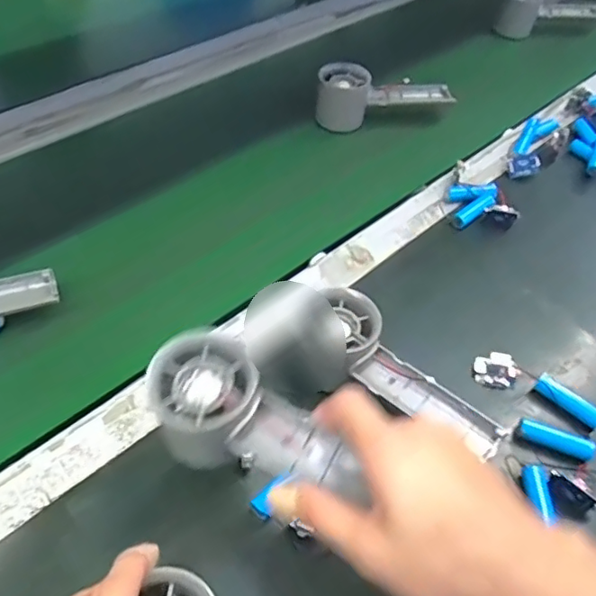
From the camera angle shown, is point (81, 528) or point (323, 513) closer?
point (323, 513)

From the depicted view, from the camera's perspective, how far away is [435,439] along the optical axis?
267 millimetres

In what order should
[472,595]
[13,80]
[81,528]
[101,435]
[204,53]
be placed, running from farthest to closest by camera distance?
[13,80], [204,53], [101,435], [81,528], [472,595]

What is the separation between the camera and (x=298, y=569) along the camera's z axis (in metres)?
0.343

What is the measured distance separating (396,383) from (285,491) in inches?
5.65

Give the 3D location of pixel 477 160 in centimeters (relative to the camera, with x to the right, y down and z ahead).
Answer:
(19.0, -14.5, 60.3)

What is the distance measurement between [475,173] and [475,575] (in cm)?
45.2

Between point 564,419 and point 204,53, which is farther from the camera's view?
point 204,53

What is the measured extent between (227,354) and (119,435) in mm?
127

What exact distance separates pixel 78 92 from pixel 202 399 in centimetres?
49.3

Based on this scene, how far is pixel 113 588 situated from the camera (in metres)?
0.251

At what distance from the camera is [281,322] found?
40.0 centimetres

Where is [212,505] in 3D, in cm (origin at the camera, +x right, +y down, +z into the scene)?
(-5.3, 13.0, 35.7)

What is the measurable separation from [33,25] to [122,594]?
1.069 m

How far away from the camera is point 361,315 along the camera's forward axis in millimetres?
407

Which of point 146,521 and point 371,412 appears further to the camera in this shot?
point 146,521

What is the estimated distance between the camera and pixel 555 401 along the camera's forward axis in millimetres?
415

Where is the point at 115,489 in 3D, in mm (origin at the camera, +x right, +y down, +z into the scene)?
(-116, 122, 363)

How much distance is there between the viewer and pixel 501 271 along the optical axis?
505mm

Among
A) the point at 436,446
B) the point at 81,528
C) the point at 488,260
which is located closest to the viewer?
the point at 436,446

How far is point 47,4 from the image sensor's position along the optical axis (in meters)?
1.015

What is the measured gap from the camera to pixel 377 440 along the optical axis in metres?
0.268

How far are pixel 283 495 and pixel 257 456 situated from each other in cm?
2.5
